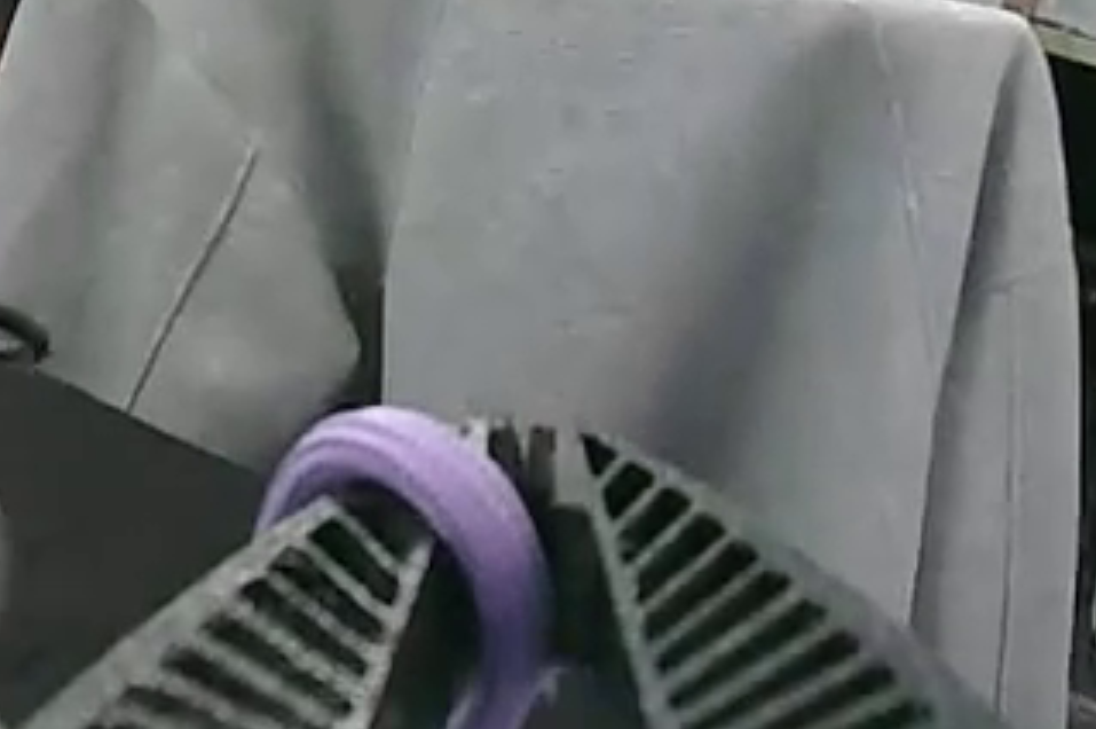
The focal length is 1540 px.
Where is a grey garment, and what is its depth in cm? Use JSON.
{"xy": [352, 125], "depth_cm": 79.6}
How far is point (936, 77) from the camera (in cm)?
71.1
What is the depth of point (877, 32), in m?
0.70
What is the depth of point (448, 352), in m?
0.77
